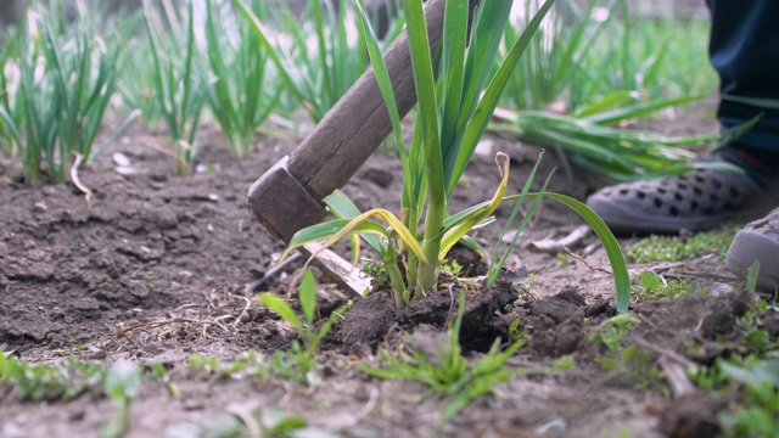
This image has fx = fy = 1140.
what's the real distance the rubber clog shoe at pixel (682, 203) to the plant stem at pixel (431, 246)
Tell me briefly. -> Estimated: 45.0cm.
